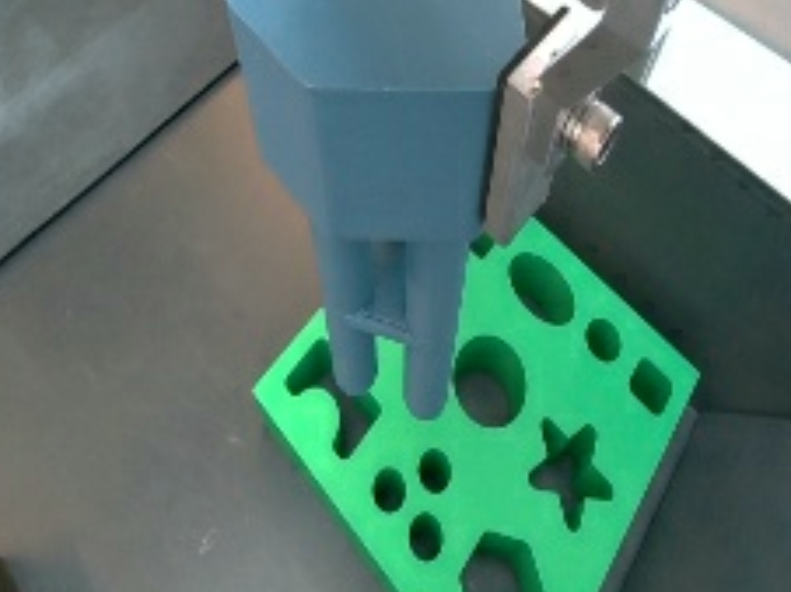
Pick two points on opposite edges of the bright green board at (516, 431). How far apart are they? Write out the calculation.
Actual span ≈ 24.1 cm
Opposite edges: (363, 543), (651, 333)
Span in the image = sqrt((651 - 363)^2 + (543 - 333)^2) = 356 px
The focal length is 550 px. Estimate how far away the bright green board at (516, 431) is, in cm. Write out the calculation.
Depth = focal length * actual span / span in the image = 550 * 24.1 / 356 = 37.2 cm
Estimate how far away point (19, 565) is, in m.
0.374
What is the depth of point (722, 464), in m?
0.397
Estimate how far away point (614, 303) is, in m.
0.419
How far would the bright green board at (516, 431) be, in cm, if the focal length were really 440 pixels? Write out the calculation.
Depth = focal length * actual span / span in the image = 440 * 24.1 / 356 = 29.8 cm
